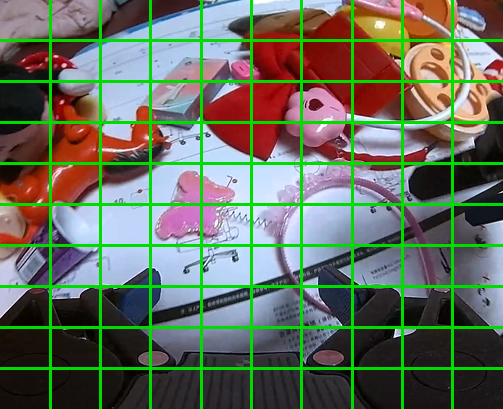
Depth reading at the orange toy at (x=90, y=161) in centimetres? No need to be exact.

22

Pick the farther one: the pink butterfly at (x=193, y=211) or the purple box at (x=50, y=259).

pink butterfly

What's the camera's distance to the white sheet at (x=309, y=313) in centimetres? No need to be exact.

19

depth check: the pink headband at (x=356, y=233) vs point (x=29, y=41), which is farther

point (x=29, y=41)

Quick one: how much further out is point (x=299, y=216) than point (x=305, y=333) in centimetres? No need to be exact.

4

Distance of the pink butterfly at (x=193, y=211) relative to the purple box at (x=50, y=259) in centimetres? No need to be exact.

12

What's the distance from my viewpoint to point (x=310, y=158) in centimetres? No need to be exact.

25

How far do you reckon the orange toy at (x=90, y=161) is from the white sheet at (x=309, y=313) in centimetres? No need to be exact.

20

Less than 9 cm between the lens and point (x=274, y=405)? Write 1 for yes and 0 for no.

1

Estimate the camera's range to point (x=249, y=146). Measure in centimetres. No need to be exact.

25

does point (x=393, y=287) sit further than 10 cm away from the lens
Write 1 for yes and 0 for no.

1

